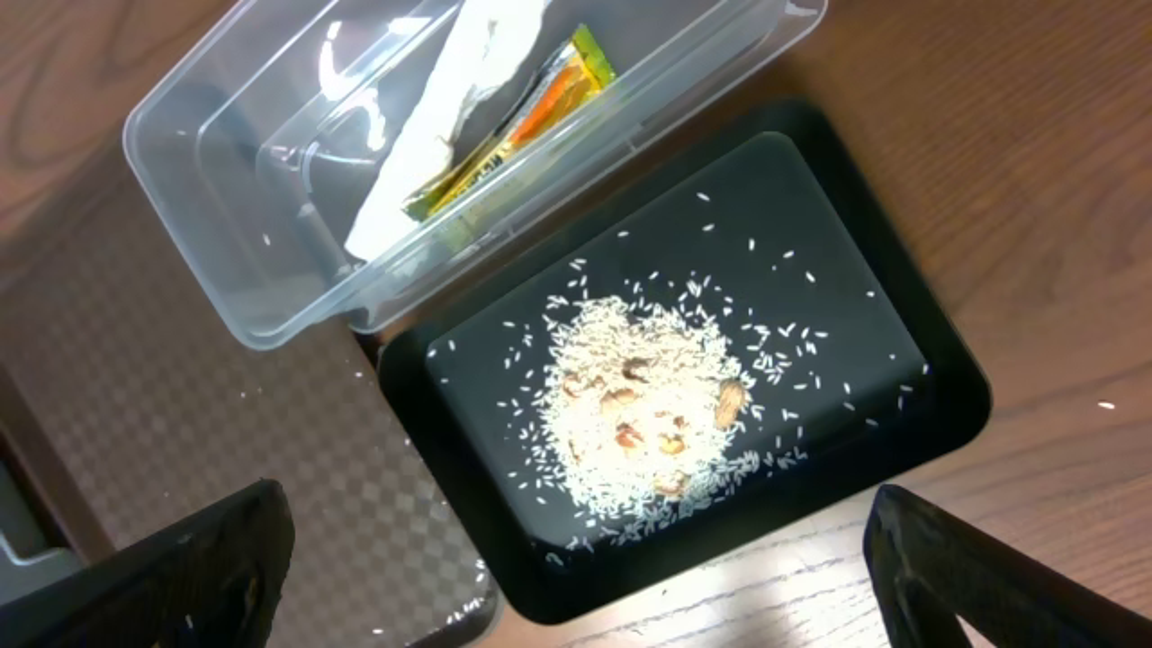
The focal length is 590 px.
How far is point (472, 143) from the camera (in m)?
0.323
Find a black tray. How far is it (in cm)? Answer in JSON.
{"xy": [765, 182], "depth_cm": 30.6}
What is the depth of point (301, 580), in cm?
40.9
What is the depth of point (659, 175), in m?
0.318
